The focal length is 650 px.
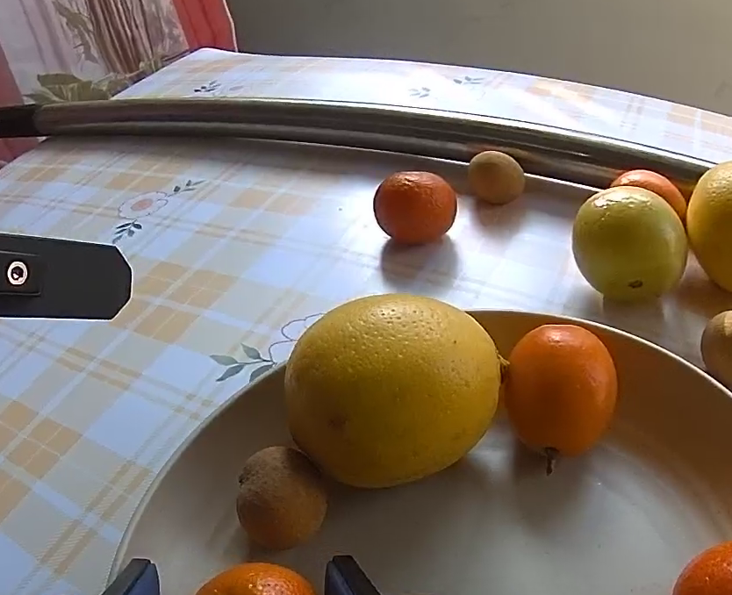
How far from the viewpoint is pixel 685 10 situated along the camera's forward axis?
1.156 meters

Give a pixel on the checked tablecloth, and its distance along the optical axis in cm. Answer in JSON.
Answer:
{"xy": [25, 420], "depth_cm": 24.1}

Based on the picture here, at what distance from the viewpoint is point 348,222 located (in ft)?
1.078

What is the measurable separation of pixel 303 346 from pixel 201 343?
99mm

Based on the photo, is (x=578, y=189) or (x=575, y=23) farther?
(x=575, y=23)

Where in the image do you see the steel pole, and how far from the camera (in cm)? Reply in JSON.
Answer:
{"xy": [447, 126], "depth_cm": 35.4}

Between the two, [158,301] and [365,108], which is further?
[365,108]

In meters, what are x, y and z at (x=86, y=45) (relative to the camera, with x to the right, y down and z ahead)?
(-0.386, -0.389, 0.856)

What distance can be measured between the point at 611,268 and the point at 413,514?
12.6cm

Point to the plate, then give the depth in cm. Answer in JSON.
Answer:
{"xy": [578, 561], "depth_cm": 17.0}

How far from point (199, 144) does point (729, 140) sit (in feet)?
1.180

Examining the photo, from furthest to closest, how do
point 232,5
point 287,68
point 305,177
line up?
point 232,5, point 287,68, point 305,177

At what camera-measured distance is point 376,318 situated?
17.8 centimetres

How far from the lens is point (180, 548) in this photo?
0.559 feet

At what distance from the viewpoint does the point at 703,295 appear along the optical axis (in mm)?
262

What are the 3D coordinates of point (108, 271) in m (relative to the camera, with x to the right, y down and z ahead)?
(-0.059, -0.007, 0.145)

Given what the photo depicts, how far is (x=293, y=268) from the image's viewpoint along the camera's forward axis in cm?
30.1

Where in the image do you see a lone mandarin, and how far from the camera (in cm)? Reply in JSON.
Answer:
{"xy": [416, 205], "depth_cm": 28.8}

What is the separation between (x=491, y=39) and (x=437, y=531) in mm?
1435

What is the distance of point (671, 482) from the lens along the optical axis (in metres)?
0.184

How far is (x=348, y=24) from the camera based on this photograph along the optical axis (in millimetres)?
1563
